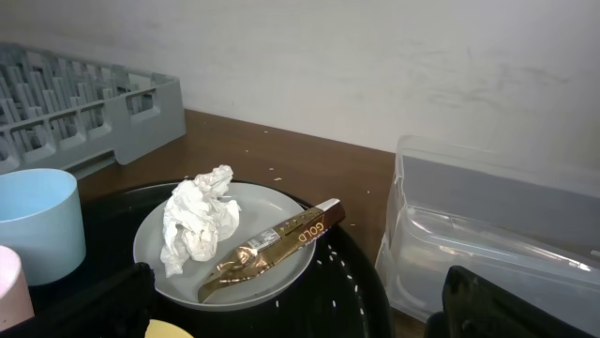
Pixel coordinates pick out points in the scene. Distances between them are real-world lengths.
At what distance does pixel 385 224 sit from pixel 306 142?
26.8 cm

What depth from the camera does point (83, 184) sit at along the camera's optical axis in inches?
16.26

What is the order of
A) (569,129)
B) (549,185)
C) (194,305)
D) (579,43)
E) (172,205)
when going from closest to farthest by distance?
(194,305)
(172,205)
(549,185)
(579,43)
(569,129)

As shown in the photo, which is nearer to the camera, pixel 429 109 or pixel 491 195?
pixel 491 195

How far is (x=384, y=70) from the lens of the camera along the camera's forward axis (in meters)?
0.556

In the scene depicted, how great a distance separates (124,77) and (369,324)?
0.614m

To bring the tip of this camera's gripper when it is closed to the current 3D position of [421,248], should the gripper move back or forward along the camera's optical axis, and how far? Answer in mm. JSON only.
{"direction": "forward", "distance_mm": 175}

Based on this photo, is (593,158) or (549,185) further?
(593,158)

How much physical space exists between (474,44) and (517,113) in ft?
0.469

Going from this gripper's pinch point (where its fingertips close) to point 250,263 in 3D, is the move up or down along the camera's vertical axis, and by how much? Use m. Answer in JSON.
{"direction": "down", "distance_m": 0.055}

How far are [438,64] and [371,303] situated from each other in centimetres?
43.1

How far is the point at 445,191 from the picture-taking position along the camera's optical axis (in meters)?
0.402

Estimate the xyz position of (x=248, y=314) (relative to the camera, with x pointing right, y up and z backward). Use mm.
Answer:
(-43, -130, -269)

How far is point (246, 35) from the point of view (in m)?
0.599

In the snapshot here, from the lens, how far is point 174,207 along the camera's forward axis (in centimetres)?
32.6

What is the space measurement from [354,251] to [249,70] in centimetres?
44.9

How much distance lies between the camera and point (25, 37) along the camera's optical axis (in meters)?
0.754

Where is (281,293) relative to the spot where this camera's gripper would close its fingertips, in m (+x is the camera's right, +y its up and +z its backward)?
(-0.015, -0.085, -0.197)

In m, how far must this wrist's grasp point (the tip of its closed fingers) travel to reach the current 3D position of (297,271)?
0.208

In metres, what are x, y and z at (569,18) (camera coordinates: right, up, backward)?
(0.407, 0.224, -0.452)

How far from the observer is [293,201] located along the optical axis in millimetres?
387

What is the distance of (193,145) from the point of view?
1.805 feet

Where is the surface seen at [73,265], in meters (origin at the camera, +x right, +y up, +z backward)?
(-0.207, -0.090, -0.278)

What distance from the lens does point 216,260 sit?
31.7 cm

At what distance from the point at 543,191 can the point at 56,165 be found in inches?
23.89

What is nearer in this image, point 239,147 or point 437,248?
point 437,248

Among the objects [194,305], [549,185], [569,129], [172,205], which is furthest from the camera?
[569,129]
